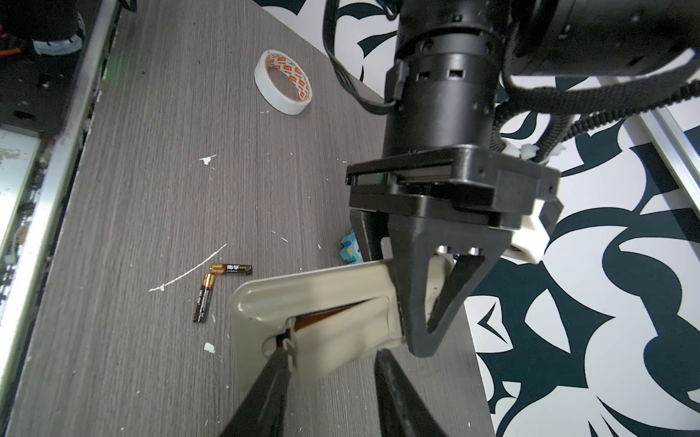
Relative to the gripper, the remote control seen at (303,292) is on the left.
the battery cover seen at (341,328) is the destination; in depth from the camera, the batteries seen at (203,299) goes closer
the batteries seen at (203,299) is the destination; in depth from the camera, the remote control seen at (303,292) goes farther
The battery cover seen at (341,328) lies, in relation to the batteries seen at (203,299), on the right side of it in the image.
